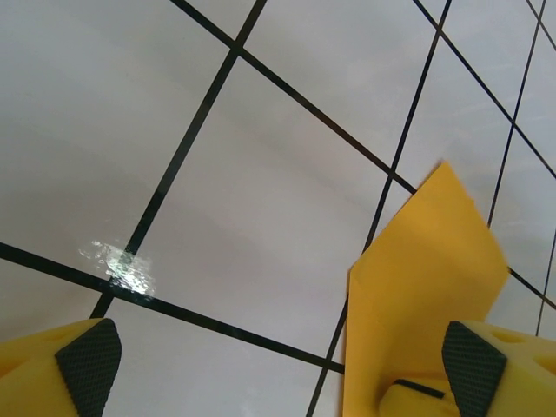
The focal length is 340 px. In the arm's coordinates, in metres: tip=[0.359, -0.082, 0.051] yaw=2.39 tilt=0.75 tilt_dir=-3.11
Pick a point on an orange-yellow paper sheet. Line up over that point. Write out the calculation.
Orange-yellow paper sheet: at (433, 269)
Spot straight below the gripper: (218, 305)
Offset right in the picture ≈ 0.131 m
Offset up in the picture ≈ 0.005 m
Picture right, in the arm's axes = (cos(yaw), sin(yaw)) = (cos(2.39), sin(2.39)) = (-0.731, 0.683)
Picture up, in the arm's axes = (-sin(yaw), cos(yaw)) = (-0.683, -0.731)
Move = offset right * picture right + offset up * picture up = 0.131 * (-0.731, 0.683) + 0.005 * (-0.683, -0.731) = (-0.099, 0.086) m
Goal = tip + move = (0.359, -0.082) + (-0.099, 0.086) = (0.260, 0.004) m
Distance to move = sqrt((-0.099)^2 + 0.086^2) = 0.131 m
Lined up before moving (within 0.02 m)? 0.131 >= 0.02, so no
